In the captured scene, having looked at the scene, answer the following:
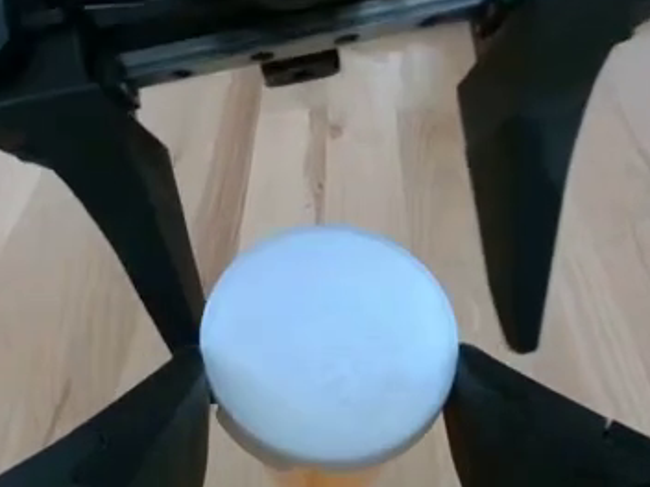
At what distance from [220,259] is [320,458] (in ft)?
0.78

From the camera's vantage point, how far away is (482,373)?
0.309 ft

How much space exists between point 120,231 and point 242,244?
20.3 centimetres

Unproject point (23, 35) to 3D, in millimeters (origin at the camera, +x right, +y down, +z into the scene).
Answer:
(-60, -41, 114)

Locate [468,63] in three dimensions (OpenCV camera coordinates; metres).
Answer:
(0.104, -0.132, 0.458)

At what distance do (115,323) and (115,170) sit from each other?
187 millimetres

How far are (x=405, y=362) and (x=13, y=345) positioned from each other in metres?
0.25

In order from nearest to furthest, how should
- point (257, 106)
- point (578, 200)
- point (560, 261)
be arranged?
point (560, 261) < point (578, 200) < point (257, 106)

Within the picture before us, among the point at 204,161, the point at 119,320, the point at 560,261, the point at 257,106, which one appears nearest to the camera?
the point at 119,320

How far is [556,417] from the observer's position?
78 millimetres

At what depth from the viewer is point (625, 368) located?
271 millimetres

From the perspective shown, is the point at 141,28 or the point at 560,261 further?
the point at 560,261

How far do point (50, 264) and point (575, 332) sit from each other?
0.27m

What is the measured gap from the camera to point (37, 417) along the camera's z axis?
25.3 centimetres

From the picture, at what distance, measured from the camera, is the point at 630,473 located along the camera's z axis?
0.209ft

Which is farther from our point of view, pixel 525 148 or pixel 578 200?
pixel 578 200

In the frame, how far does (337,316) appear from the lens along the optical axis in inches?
4.09

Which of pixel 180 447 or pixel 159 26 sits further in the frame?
pixel 159 26

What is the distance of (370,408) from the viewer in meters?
0.10

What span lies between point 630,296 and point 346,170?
0.548 feet

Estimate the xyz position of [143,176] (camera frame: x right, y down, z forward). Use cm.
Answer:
(-4.0, -1.5, 12.7)

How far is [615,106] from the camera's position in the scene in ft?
1.35

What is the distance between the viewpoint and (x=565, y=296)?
0.983 ft
